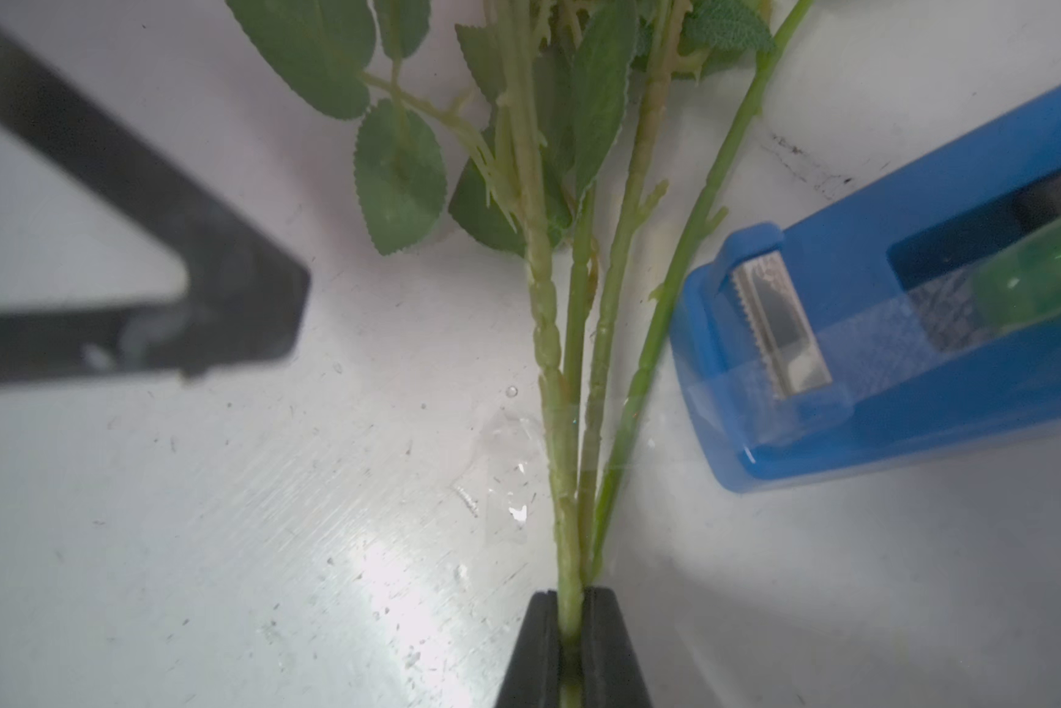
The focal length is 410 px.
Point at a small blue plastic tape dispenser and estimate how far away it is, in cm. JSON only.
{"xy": [850, 349], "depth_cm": 7.7}
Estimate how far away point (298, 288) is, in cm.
14.7
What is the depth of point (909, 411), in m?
0.07
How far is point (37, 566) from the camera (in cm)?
13.4
